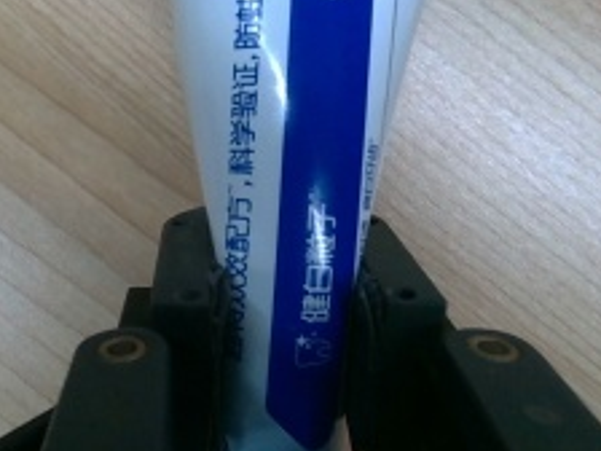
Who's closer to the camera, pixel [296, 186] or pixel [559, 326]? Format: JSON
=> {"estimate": "pixel [296, 186]"}
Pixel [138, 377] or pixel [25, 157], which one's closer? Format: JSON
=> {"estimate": "pixel [138, 377]"}
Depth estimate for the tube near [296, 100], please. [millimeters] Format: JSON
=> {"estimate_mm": 75}
